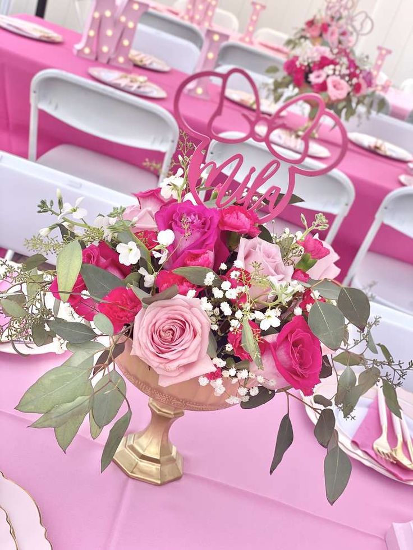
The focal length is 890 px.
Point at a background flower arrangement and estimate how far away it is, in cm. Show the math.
Pixel: (327, 66)
Endpoints: (295, 33), (370, 110)
Apparent size = √((370 − 295)² + (110 − 33)²) = 107 px
Real size ≈ 28.4 cm
Depth = focal length × real size / apparent size = 890 × 28.4 / 107 = 236.2 cm
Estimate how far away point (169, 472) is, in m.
1.17
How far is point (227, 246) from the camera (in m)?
1.10
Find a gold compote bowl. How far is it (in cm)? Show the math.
Pixel: (165, 411)
Endpoints: (149, 482), (157, 374)
Apparent size = √((157 − 149)² + (482 − 374)²) = 108 px
Real size ≈ 14.1 cm
Depth = focal length × real size / apparent size = 890 × 14.1 / 108 = 116.2 cm
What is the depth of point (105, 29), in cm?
241.4
